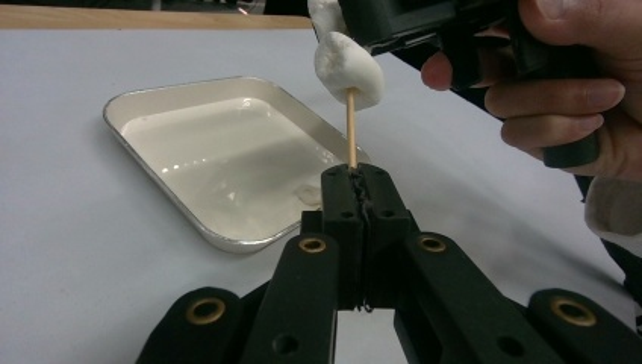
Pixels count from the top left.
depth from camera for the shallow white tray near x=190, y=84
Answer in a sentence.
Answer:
The shallow white tray near x=190, y=84 sits about 25.9 cm away.
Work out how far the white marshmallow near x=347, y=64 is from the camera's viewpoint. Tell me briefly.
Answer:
11.7 cm from the camera.
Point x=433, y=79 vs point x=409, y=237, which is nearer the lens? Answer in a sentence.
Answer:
The nearer one is point x=409, y=237.
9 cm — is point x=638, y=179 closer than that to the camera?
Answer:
no
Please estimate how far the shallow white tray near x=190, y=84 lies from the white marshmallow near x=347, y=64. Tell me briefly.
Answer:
18.5 cm
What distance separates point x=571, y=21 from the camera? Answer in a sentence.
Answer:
The camera is 12.9 cm from point x=571, y=21.
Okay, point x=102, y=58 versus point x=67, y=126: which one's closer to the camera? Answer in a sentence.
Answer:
Pretty sure it's point x=67, y=126.
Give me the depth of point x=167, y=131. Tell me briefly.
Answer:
About 23.6 cm.
